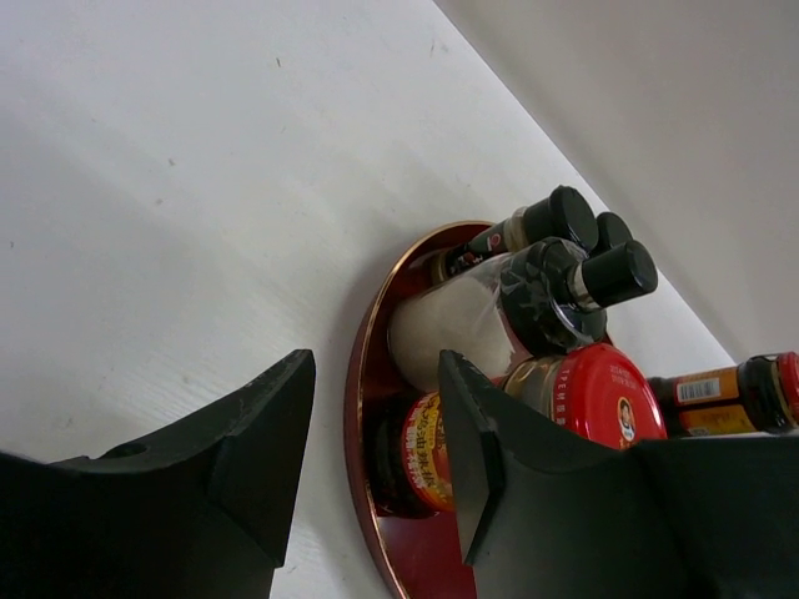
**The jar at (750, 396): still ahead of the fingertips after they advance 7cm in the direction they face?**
Yep

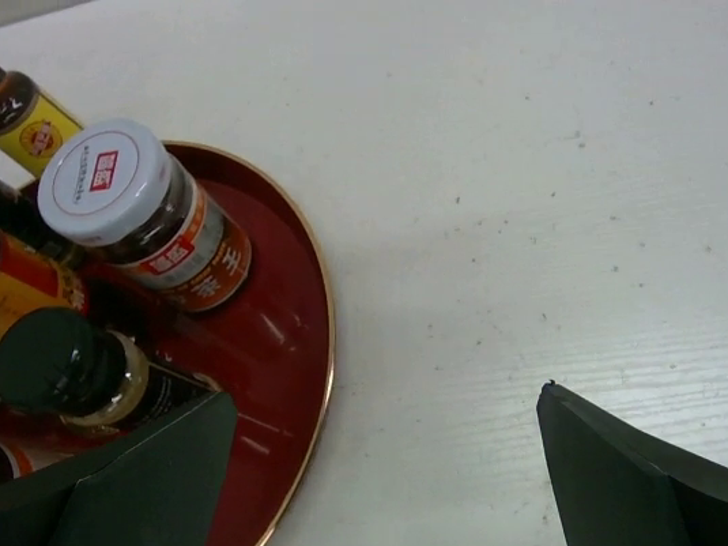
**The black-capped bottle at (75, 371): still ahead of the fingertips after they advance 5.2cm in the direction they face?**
Nope

